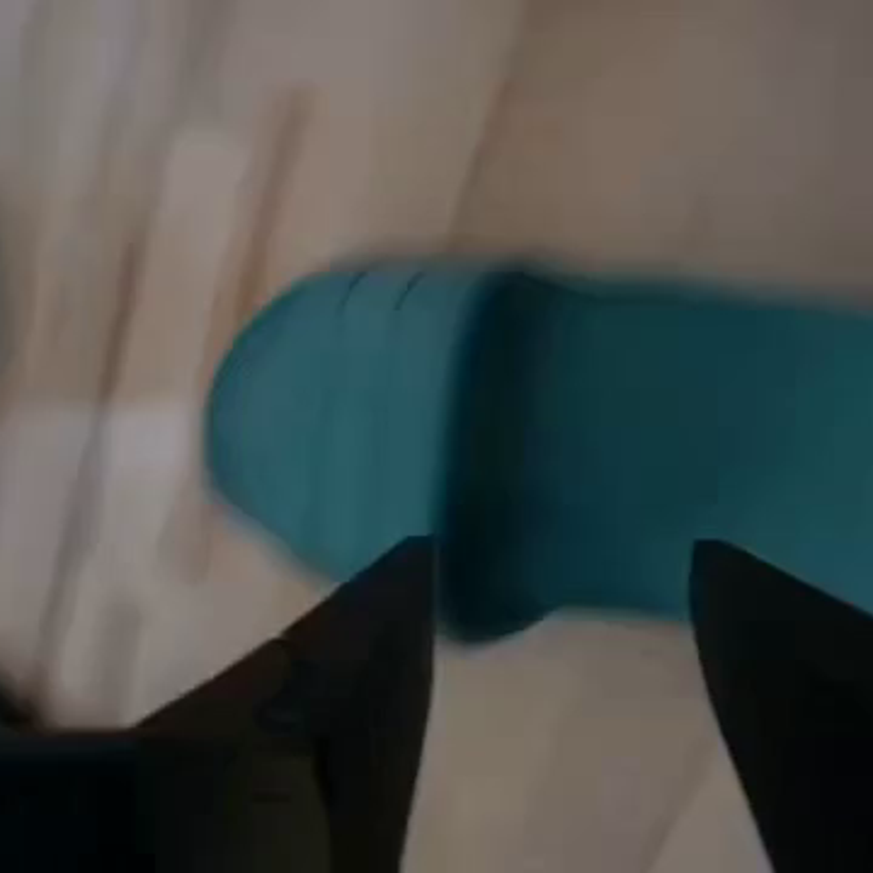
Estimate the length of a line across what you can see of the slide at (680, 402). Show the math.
Actual size ≈ 8.9 cm
Endpoints: (670, 616), (686, 285)
Size in the image = √((686 − 670)² + (616 − 285)²) = 331 px
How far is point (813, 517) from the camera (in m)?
0.194
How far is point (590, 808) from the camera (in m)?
0.262
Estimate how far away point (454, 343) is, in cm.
19.3
